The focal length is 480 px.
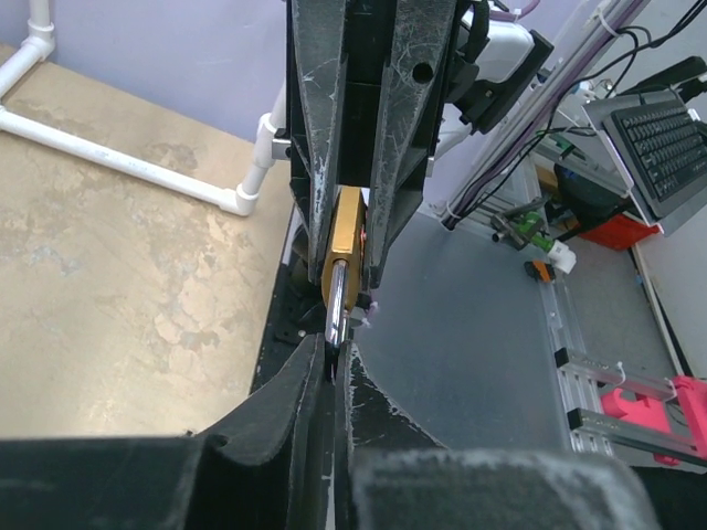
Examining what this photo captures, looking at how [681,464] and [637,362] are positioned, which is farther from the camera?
[637,362]

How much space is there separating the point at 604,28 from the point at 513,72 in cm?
26.6

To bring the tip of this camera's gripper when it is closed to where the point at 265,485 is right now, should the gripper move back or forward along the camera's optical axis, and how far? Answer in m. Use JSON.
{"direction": "back", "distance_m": 0.095}

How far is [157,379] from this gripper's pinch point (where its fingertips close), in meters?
0.460

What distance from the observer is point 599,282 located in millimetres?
2629

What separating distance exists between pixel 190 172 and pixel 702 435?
0.981m

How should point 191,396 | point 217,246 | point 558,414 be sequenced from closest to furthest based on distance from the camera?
point 191,396 → point 217,246 → point 558,414

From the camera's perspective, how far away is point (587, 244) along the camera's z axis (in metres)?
2.822

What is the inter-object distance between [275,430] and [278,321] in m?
0.575

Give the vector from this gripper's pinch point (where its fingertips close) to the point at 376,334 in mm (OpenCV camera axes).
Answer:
(40, 76, 552)

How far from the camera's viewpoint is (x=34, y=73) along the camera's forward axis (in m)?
0.724

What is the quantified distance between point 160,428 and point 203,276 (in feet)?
0.685

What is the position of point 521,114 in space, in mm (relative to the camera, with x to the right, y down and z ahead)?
(272, -243, 762)

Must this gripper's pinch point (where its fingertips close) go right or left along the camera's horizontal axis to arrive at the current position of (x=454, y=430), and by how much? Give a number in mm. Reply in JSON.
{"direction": "right", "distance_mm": 148}

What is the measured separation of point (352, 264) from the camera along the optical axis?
15.3 centimetres

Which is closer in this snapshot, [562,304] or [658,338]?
[562,304]

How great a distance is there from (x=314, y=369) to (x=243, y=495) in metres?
0.067

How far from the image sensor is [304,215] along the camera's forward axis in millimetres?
202

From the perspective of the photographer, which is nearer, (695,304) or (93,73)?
(93,73)

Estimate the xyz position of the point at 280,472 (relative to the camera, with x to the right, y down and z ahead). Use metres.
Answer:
(-0.010, 0.027, 0.062)

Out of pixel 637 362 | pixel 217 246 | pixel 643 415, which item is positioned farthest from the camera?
pixel 637 362

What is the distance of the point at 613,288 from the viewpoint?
2.657m

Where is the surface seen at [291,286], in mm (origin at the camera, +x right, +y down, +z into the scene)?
(-89, 31, 681)

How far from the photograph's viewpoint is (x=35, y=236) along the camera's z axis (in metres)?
0.577

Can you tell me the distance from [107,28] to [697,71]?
4.210ft

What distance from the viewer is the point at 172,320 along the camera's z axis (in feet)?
1.930

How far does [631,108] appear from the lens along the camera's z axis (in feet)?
2.066
